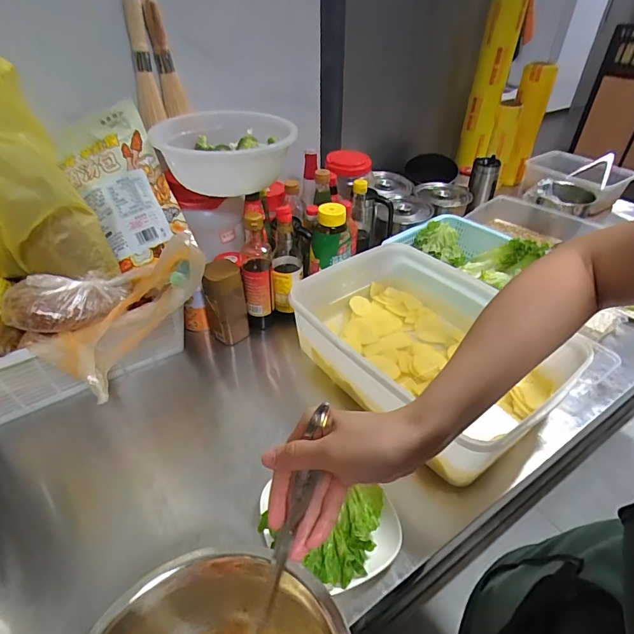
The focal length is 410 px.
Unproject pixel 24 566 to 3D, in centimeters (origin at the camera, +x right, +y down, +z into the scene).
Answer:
(-55.5, 47.3, 78.2)

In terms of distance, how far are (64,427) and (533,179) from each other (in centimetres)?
244.2

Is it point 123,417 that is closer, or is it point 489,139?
point 123,417

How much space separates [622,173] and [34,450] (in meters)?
2.353

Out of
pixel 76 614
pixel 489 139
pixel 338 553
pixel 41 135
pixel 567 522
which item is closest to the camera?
pixel 338 553

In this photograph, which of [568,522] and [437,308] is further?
[568,522]

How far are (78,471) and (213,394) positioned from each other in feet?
0.977

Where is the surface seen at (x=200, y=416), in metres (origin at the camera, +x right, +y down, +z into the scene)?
(-0.255, 0.219, 0.905)

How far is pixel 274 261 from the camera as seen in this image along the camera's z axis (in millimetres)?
923

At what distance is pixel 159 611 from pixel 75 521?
62.9cm

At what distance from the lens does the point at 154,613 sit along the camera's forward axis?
345 mm

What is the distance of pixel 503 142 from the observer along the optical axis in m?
1.920

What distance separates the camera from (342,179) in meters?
1.252

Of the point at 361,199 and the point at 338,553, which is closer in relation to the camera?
the point at 338,553

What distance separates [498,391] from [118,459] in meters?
0.799

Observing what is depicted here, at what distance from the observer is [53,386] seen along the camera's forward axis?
0.723m

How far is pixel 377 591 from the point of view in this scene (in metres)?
0.503

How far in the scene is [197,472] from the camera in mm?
902

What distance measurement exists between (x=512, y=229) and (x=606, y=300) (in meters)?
1.233

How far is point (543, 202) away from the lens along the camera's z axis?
1.475 m

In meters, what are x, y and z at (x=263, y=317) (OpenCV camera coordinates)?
(-0.118, 0.001, 0.900)

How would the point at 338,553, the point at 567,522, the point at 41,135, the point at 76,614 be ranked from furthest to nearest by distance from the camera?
the point at 567,522, the point at 76,614, the point at 41,135, the point at 338,553

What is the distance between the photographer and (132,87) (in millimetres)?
819
